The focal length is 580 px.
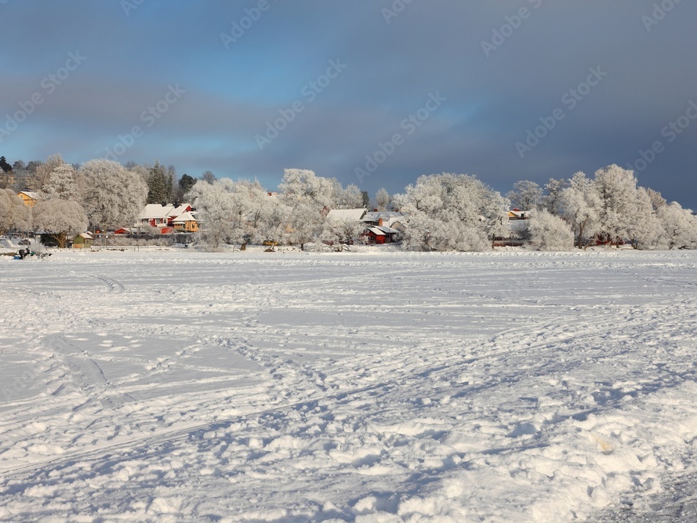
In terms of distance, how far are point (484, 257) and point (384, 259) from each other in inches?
335

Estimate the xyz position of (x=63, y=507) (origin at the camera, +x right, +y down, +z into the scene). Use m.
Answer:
(-2.34, 2.02, 4.72)

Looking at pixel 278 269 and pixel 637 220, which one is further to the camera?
pixel 637 220

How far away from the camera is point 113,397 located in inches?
315

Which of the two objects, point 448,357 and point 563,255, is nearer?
point 448,357

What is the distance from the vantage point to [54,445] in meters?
6.13

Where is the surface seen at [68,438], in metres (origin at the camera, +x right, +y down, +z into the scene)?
(-3.09, 1.96, 6.36)

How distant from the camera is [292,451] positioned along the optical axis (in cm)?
594

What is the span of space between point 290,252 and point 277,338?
48.8m

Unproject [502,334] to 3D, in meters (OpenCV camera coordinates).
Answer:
(3.37, 1.60, 12.68)

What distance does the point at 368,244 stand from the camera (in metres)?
76.7

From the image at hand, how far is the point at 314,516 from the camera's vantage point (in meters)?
4.62

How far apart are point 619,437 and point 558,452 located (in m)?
0.96

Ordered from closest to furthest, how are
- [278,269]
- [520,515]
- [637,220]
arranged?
[520,515]
[278,269]
[637,220]

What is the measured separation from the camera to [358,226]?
7213 centimetres

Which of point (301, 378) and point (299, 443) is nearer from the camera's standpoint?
point (299, 443)

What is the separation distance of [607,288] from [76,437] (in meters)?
20.7

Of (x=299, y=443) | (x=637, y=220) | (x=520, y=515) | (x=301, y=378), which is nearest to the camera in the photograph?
(x=520, y=515)

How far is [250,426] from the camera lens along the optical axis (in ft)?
21.9

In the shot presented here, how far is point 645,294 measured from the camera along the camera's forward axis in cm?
2027

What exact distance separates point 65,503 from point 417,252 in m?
58.2

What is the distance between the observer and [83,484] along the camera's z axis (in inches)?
202

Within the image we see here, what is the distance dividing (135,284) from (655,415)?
22764 millimetres
